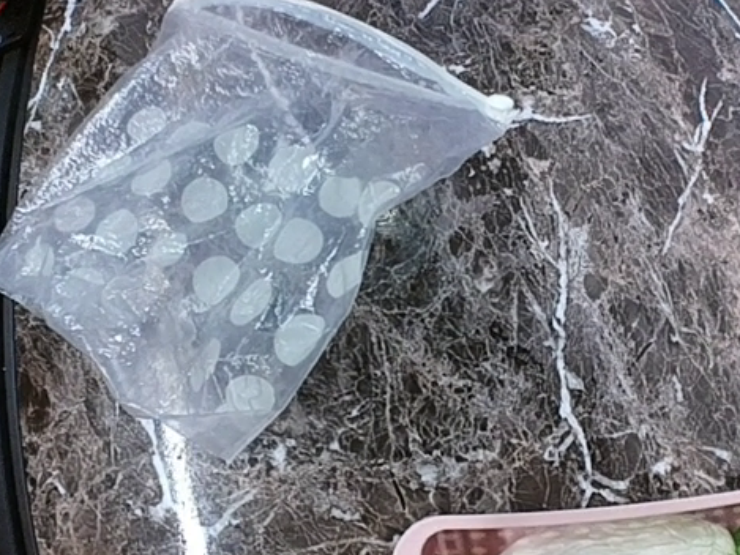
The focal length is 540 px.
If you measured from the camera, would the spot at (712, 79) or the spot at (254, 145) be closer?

The spot at (254, 145).

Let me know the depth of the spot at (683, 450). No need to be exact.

Approximately 11 in.

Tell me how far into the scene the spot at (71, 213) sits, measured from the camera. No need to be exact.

Approximately 12 in.

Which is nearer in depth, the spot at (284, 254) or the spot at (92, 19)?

The spot at (284, 254).

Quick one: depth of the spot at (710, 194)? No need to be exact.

Approximately 13 in.

